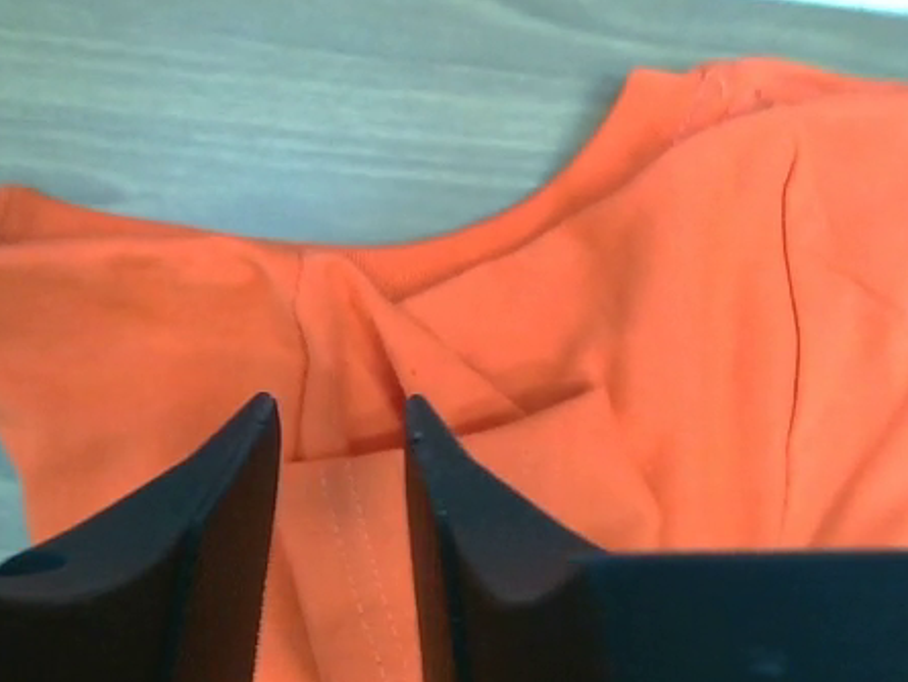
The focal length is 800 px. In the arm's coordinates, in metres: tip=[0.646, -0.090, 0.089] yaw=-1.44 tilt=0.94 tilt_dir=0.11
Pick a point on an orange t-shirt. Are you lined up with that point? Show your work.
Orange t-shirt: at (688, 344)
Spot straight below the gripper: (338, 401)
Gap right in the picture ~ 0.090 m
Gap up in the picture ~ 0.014 m
Picture right, in the arm's axes = (cos(yaw), sin(yaw)) = (cos(-1.44), sin(-1.44)) = (0.130, -0.991)
Picture up, in the arm's axes = (-sin(yaw), cos(yaw)) = (0.991, 0.130)
Move = gap right * picture right + gap up * picture up = 0.090 * (0.130, -0.991) + 0.014 * (0.991, 0.130) = (0.026, -0.087) m
Goal = tip + move = (0.646, -0.090) + (0.026, -0.087) = (0.672, -0.177) m
Length of the move = sqrt(0.026**2 + (-0.087)**2) = 0.091 m
Lined up (within 0.02 m)? 0.091 >= 0.02, so no
